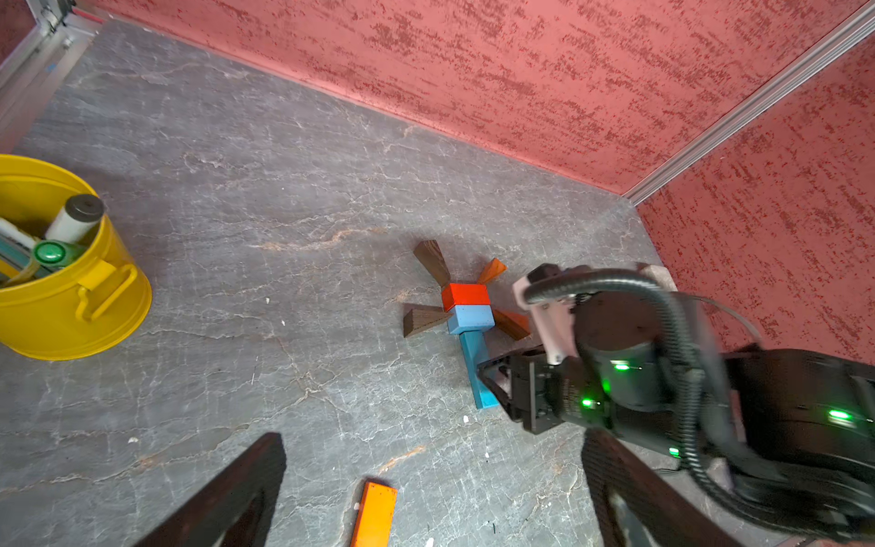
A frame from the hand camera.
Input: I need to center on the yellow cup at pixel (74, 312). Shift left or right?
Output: Left.
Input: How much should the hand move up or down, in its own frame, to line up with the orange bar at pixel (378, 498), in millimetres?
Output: 212 mm down.
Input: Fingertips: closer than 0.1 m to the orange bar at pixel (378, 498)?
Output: No.
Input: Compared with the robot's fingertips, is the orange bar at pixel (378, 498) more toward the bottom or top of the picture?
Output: Bottom.
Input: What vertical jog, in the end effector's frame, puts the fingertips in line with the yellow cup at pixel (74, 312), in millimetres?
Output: 28 mm down.
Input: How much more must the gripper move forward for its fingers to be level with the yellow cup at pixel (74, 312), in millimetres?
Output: Approximately 109 mm.
